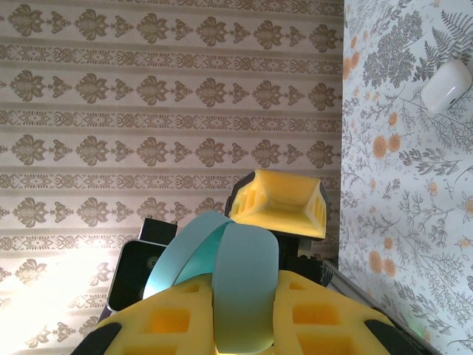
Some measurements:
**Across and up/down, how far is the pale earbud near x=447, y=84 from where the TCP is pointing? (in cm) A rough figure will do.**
right by 24 / up by 3

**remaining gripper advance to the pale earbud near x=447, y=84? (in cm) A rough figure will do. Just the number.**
27

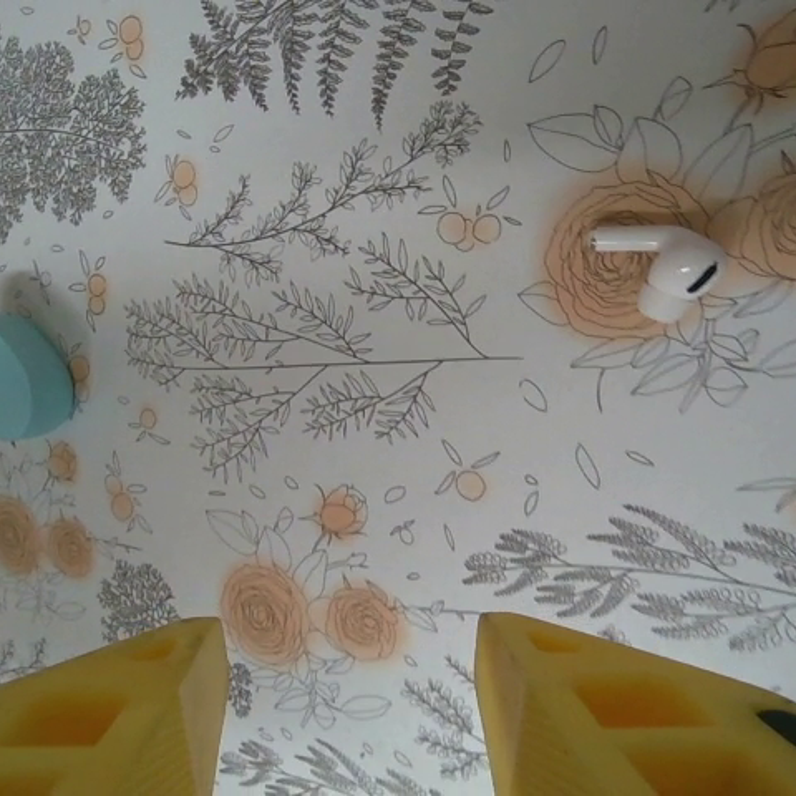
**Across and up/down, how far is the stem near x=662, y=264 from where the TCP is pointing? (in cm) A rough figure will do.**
right by 8 / up by 3

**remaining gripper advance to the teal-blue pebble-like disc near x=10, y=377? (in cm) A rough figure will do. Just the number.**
17

